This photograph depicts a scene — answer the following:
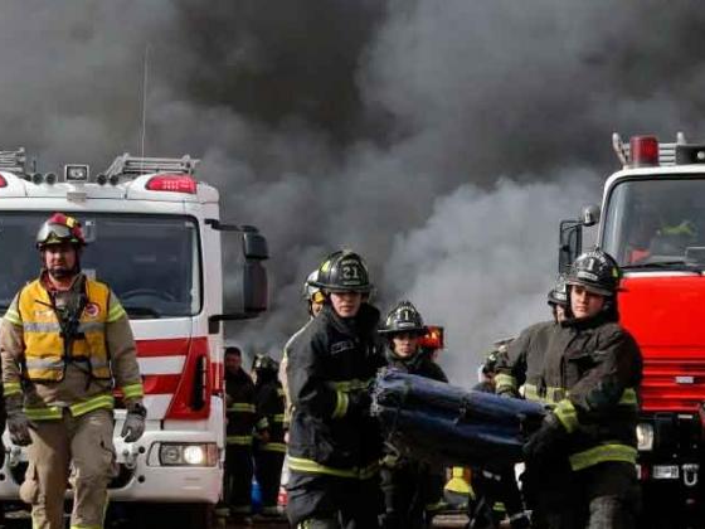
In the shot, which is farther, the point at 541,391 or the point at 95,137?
the point at 95,137

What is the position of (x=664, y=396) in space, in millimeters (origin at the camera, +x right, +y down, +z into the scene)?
(1615, 682, 18749)

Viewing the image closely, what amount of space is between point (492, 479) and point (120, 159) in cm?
469

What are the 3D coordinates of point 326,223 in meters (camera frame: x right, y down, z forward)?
(-0.35, -0.56, 49.49)

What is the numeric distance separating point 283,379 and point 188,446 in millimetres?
2362

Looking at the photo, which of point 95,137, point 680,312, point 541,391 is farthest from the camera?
point 95,137

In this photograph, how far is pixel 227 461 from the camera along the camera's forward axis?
1068 inches

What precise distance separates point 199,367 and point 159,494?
84 cm

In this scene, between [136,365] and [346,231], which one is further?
[346,231]

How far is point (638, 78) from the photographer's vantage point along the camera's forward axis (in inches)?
1996

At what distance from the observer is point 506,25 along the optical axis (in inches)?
2095

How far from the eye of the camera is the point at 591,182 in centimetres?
4935

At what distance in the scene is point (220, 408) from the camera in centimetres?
1995

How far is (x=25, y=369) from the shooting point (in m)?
16.2

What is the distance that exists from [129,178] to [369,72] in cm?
3111

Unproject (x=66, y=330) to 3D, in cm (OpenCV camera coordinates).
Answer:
(-127, 29, 1609)

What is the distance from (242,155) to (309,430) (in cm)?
3455

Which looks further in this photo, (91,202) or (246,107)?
(246,107)

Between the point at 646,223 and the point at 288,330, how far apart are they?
26.3 metres

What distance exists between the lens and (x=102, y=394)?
16.2 metres

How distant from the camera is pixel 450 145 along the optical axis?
169 feet

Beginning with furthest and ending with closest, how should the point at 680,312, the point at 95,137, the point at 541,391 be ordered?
the point at 95,137
the point at 680,312
the point at 541,391

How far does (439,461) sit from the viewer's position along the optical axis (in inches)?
575
